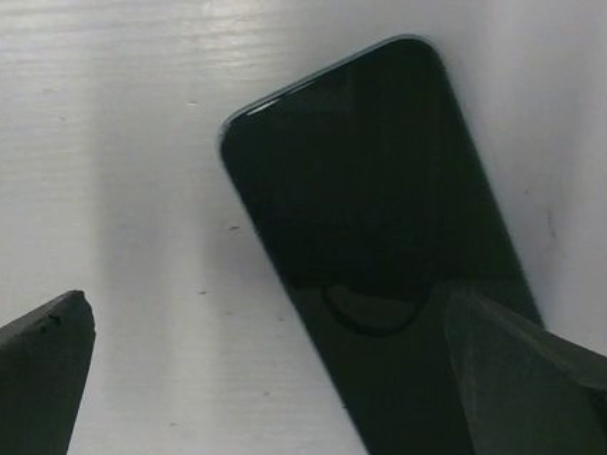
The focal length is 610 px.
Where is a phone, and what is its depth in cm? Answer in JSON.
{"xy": [351, 159], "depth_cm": 19.2}
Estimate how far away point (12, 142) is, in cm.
20.3
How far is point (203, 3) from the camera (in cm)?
18.6
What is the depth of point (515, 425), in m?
0.107
